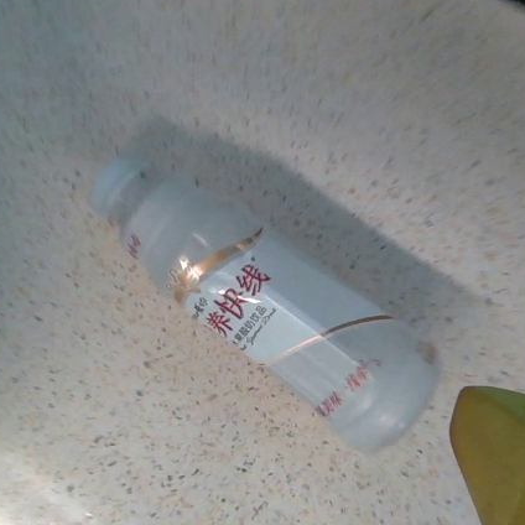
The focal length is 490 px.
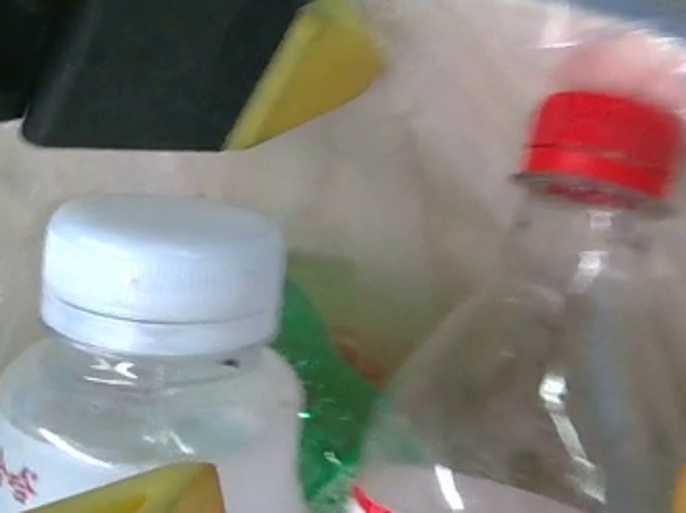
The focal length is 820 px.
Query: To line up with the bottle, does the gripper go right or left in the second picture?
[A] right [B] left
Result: [B] left
